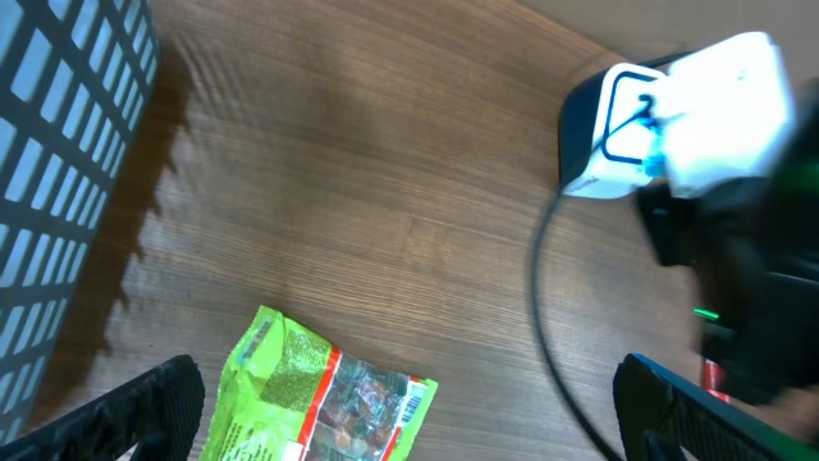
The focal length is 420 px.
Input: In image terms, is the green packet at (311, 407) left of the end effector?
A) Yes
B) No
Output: A)
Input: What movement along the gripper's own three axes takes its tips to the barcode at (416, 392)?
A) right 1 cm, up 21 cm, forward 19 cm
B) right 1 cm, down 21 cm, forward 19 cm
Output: B)
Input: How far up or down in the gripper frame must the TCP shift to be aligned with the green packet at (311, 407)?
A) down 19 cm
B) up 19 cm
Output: A)
